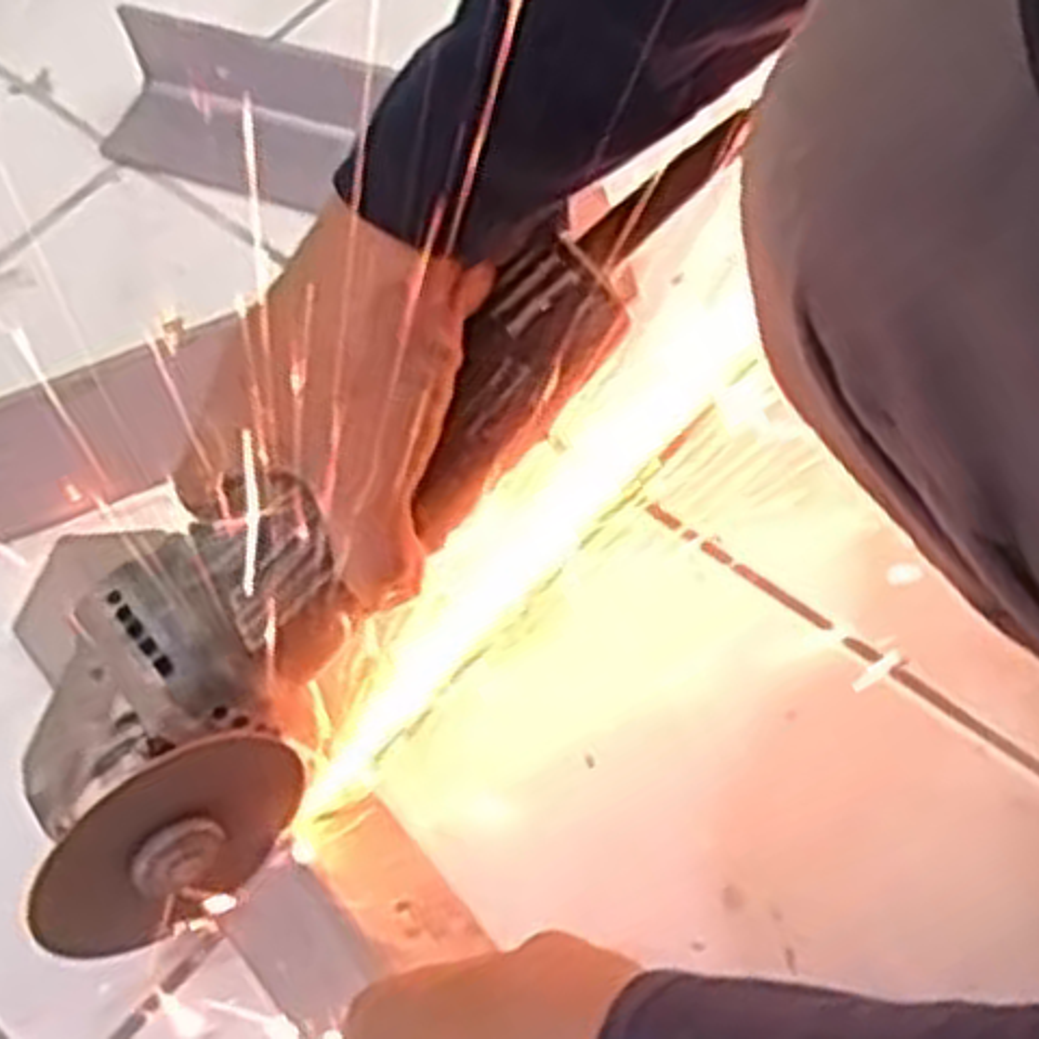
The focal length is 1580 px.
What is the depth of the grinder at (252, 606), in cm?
50.6
